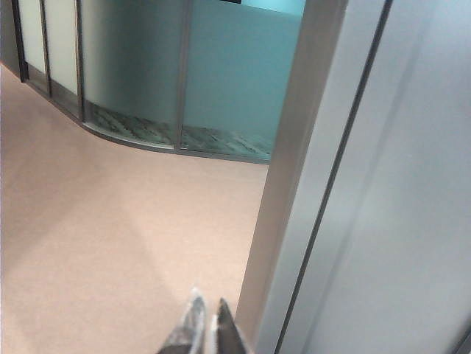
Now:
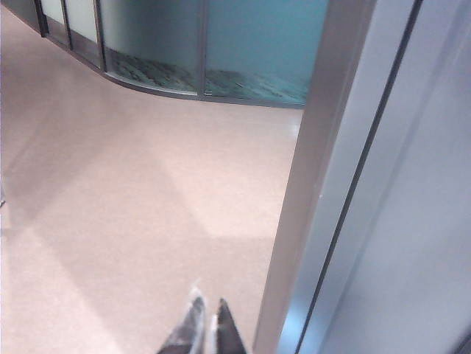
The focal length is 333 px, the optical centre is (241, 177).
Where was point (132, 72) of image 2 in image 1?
[110, 122]
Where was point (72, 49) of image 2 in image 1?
[51, 97]
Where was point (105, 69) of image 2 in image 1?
[83, 119]
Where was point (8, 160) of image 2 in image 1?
out of view
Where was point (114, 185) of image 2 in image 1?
[83, 245]
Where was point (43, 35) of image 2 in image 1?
[22, 81]
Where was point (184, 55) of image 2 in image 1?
[162, 111]
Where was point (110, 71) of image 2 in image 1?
[88, 122]
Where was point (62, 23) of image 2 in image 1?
[43, 72]
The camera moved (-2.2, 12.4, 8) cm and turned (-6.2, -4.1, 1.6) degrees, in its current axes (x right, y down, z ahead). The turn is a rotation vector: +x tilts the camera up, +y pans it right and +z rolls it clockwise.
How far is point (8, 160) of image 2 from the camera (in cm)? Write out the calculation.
Match in image 1: out of view, so can't triangulate
Depth by eye ~ 165.5 cm
